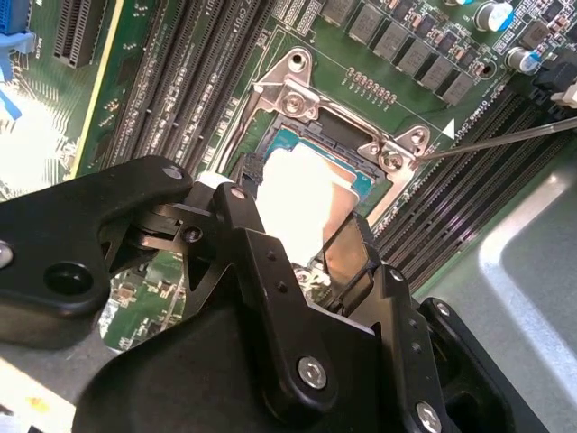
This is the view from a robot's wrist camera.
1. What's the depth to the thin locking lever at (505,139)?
10.8 centimeters
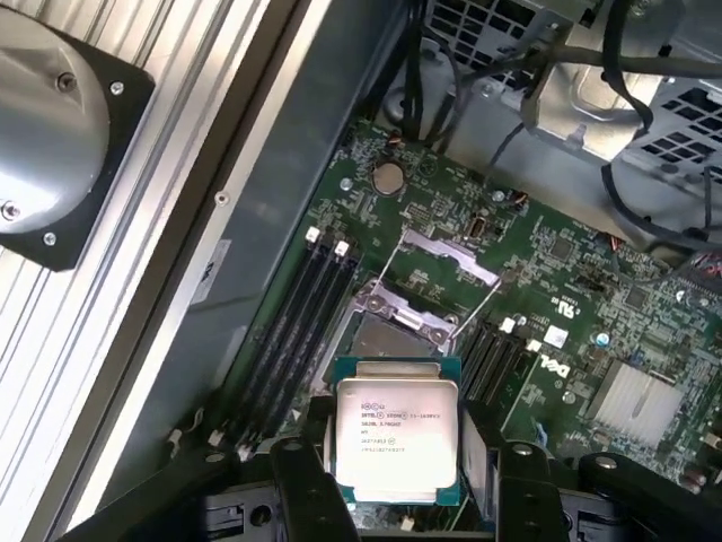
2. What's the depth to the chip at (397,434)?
15.2 centimeters
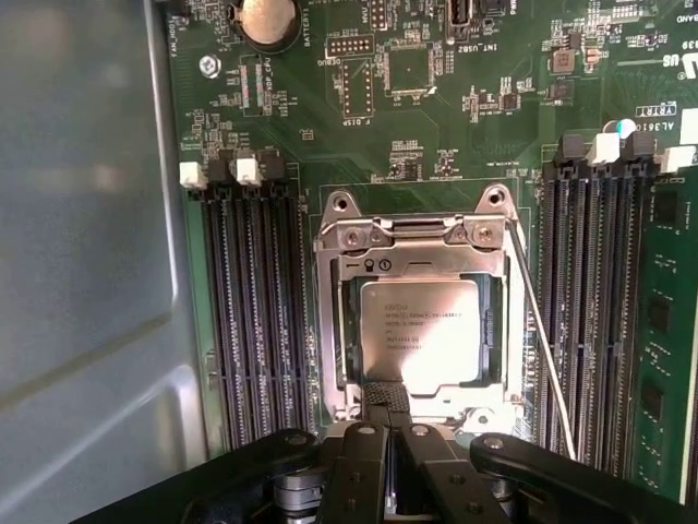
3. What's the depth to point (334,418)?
17.2 centimeters
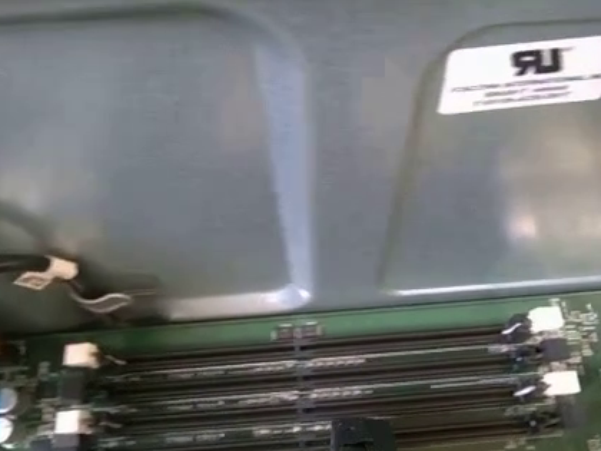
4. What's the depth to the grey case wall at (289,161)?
11.8 centimeters
